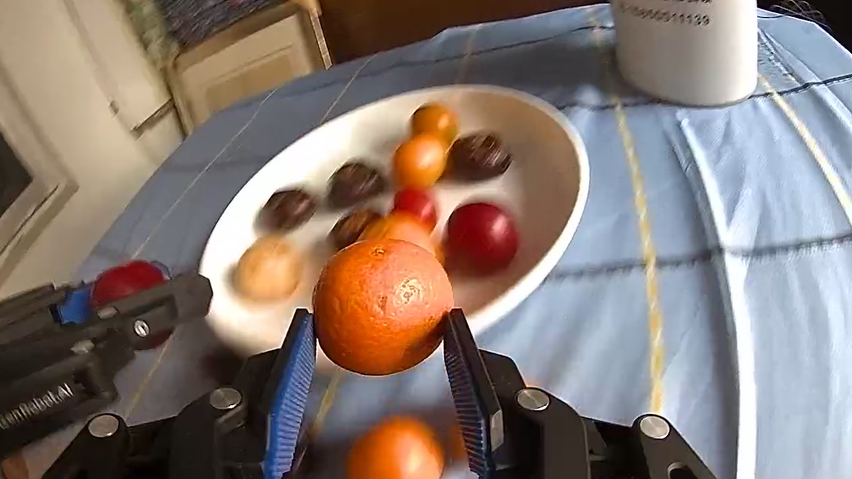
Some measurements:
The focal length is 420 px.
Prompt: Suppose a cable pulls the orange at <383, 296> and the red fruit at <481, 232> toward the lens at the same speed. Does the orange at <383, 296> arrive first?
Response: yes

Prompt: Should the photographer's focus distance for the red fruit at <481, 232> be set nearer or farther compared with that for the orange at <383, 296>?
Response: farther

